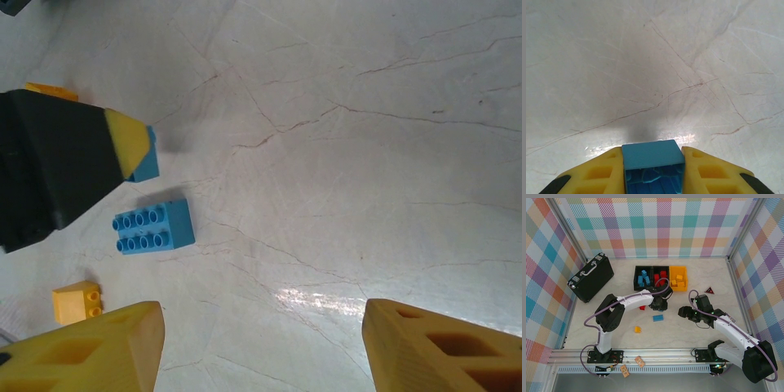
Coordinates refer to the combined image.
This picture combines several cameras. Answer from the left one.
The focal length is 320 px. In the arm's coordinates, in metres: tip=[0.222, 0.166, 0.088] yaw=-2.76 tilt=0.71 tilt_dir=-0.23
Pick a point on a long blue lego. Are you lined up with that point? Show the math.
Long blue lego: at (154, 229)
Going straight down, the gripper lands at: (354, 257)
Gap right in the picture: about -0.132 m
Gap up in the picture: about 0.004 m
Picture right, in the arm's axes = (cos(yaw), sin(yaw)) = (cos(-2.76), sin(-2.76)) = (-0.928, -0.372)
Picture up, in the arm's axes = (-sin(yaw), cos(yaw)) = (0.372, -0.928)
Move = gap right * picture right + gap up * picture up = -0.132 * (-0.928, -0.372) + 0.004 * (0.372, -0.928) = (0.124, 0.045) m
New position = tip + move = (0.222, 0.166) + (0.124, 0.045) = (0.346, 0.211) m
Distance to move = sqrt(0.124^2 + 0.045^2) = 0.132 m
Lined up (within 0.02 m)? 0.132 >= 0.02, so no
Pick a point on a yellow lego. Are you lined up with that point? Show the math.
Yellow lego: at (77, 300)
Going straight down, the gripper lands at: (354, 257)
Gap right in the picture: about -0.258 m
Gap up in the picture: about -0.075 m
Picture right, in the arm's axes = (cos(yaw), sin(yaw)) = (cos(-2.76), sin(-2.76)) = (-0.928, -0.372)
Picture up, in the arm's axes = (-sin(yaw), cos(yaw)) = (0.372, -0.928)
Move = gap right * picture right + gap up * picture up = -0.258 * (-0.928, -0.372) + (-0.075) * (0.372, -0.928) = (0.212, 0.166) m
New position = tip + move = (0.222, 0.166) + (0.212, 0.166) = (0.434, 0.332) m
Distance to move = sqrt(0.212^2 + 0.166^2) = 0.269 m
Lined up (within 0.02 m)? 0.269 >= 0.02, so no
